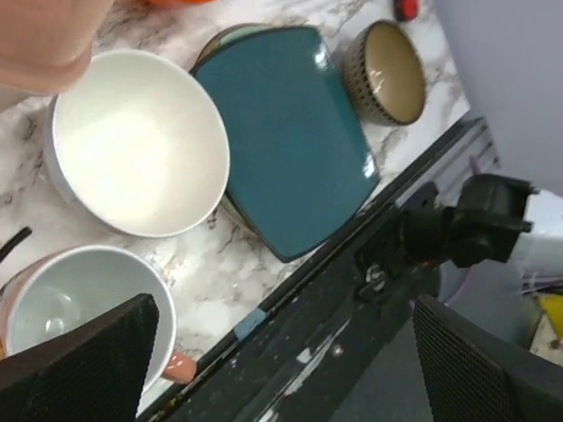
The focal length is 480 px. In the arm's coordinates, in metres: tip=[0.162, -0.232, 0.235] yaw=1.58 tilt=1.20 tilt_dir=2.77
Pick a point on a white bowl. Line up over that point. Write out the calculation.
White bowl: pixel (136, 140)
Going straight down, the gripper lands at: (62, 316)
Gap right in the picture ≈ 0.039 m
Gap up in the picture ≈ 0.129 m
Picture right, in the arm's axes = (cos(yaw), sin(yaw)) = (cos(1.58), sin(1.58)) = (-0.009, 1.000)
Picture up, in the arm's axes = (-sin(yaw), cos(yaw)) = (-1.000, -0.009)
Move = gap right × picture right + gap up × picture up = 0.039 × (-0.009, 1.000) + 0.129 × (-1.000, -0.009) = (-0.129, 0.038) m
Target = tip + move = (0.162, -0.232) + (-0.129, 0.038) = (0.033, -0.194) m
Distance to move = √((-0.129)² + 0.038²) = 0.134 m
Lined up before moving (within 0.02 m)? 0.134 ≥ 0.02, so no
